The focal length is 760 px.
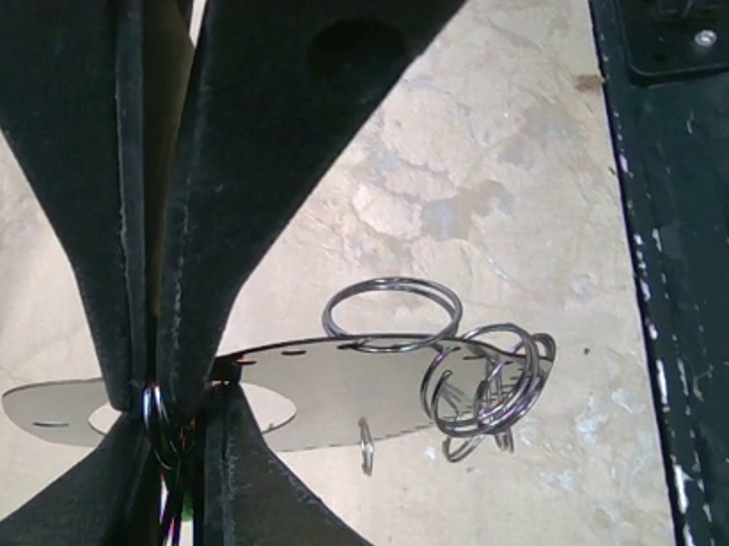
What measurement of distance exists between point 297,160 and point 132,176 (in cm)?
1.6

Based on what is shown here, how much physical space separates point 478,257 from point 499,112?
0.292ft

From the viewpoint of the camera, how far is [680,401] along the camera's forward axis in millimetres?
357

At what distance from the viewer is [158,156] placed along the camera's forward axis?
0.241ft

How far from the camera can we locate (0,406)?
40.2cm

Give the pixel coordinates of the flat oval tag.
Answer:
(304,392)

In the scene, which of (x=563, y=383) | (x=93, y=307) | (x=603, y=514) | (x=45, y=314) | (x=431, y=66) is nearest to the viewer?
(x=93, y=307)

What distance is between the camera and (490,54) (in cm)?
45.3

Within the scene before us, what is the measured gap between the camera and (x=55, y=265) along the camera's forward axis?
0.437 meters

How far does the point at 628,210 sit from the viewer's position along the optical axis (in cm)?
40.1

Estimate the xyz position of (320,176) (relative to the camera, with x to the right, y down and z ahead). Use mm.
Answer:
(-4, -9, 71)

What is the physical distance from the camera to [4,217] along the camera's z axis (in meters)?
0.457

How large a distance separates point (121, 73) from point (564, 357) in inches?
13.24

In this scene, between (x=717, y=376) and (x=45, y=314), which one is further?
(x=45, y=314)

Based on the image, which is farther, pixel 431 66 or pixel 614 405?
pixel 431 66

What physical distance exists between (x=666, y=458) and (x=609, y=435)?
0.93 inches

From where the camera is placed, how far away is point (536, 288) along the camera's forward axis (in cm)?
39.0

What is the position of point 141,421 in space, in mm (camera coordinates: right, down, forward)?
(-34, 22, 110)
